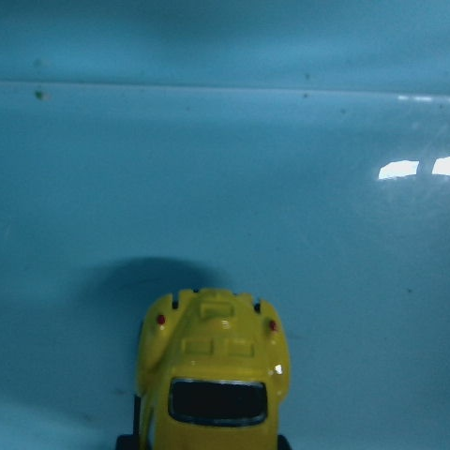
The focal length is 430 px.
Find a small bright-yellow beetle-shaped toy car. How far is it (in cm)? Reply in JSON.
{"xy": [214, 375], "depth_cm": 11.0}
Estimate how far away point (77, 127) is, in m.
0.145
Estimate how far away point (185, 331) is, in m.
0.119
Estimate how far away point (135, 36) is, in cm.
13.6
